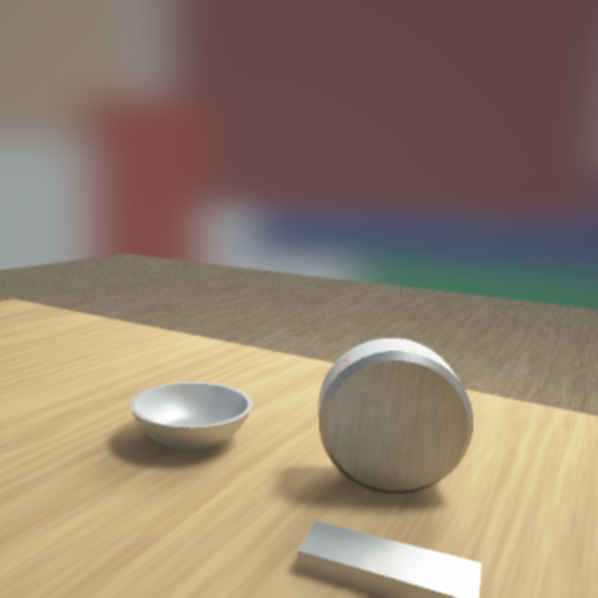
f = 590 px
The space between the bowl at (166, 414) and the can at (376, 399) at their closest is 0.048 metres.
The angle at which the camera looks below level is 11°.
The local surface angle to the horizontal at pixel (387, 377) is 90°.
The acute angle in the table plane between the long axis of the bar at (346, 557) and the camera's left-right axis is 19°.
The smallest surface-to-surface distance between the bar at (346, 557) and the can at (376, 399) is 0.049 metres.
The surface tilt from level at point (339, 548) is 0°.
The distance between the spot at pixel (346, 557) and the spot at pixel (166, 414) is 0.190 metres.
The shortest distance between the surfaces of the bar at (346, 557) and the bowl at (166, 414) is 0.094 metres.
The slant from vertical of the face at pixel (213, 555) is 90°.
